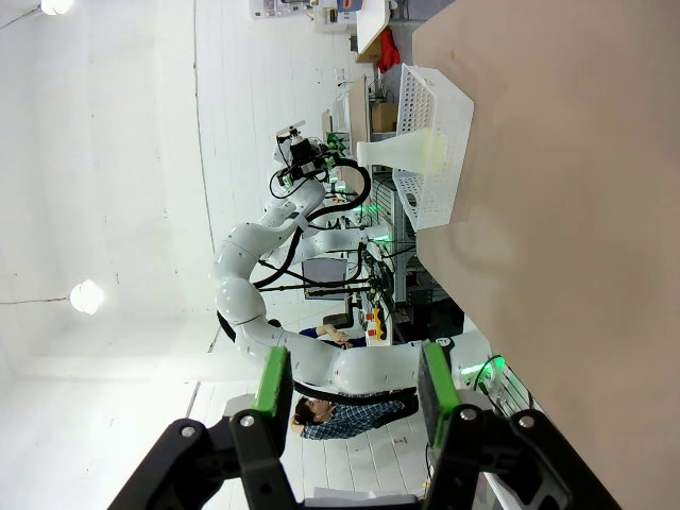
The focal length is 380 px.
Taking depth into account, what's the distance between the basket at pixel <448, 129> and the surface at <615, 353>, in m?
0.45

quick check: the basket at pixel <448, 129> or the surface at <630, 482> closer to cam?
surface at <630, 482>

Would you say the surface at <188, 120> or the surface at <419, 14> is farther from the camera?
surface at <188, 120>

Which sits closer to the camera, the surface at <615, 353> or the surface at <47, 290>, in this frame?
surface at <615, 353>

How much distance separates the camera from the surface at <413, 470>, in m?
2.45

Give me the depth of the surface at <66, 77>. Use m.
3.30

